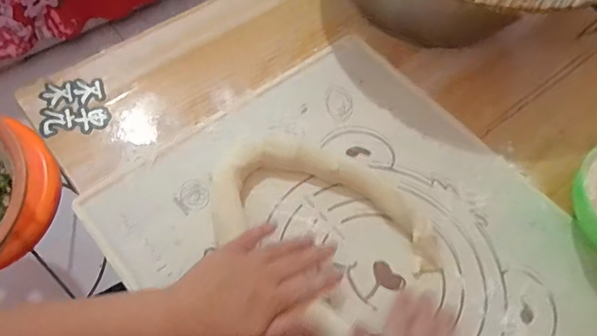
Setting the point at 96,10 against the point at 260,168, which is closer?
the point at 260,168

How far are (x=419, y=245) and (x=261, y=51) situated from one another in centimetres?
29.0

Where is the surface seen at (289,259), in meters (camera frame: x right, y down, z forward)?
(-0.010, 0.083, 0.433)

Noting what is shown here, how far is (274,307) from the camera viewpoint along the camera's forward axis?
39.3 centimetres

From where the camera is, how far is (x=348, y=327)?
414mm

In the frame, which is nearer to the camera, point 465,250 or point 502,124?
point 465,250

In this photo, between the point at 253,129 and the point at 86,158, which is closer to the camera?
the point at 86,158

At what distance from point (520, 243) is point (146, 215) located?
1.225 ft

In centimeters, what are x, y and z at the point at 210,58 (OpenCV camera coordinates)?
(-10.9, -13.1, 57.6)

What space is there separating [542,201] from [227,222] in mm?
325

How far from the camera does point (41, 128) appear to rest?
0.481 m

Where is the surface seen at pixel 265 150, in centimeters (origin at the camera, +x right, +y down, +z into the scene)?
(-3.7, -1.7, 49.3)

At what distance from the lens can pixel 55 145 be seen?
47.9 cm

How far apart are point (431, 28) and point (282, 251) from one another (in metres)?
0.330

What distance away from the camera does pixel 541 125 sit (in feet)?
1.996

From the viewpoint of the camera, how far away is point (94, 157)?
0.477 m

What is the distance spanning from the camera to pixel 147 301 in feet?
1.096

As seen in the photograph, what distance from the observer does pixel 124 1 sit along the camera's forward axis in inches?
47.55

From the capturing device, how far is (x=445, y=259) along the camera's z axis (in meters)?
0.490

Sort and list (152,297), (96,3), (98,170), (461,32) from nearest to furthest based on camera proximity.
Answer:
(152,297) → (98,170) → (461,32) → (96,3)

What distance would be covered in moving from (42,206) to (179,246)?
0.354 meters

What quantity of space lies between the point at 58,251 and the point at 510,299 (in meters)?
0.798

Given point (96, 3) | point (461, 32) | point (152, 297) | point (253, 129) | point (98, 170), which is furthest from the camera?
point (96, 3)
